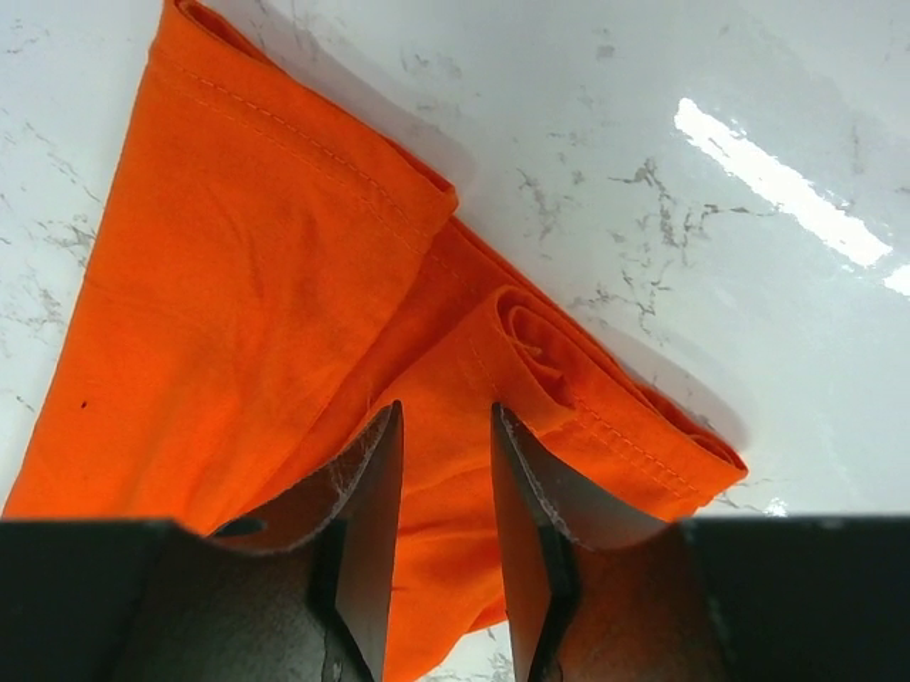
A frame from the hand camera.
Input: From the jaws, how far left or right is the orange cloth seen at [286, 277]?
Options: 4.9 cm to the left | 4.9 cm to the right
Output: 4.9 cm to the left
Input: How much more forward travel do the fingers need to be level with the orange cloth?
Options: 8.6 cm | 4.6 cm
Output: 4.6 cm
